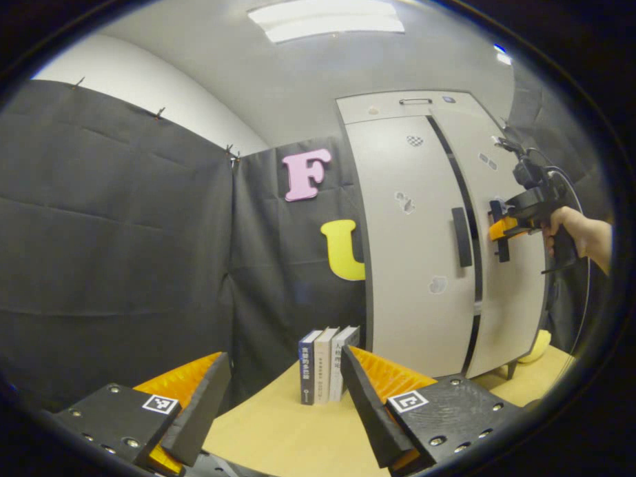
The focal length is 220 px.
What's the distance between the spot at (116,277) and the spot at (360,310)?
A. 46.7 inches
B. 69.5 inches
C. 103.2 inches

A.

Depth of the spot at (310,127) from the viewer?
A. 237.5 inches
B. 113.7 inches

B.

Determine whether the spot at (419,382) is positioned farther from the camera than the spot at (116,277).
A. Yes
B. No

B.

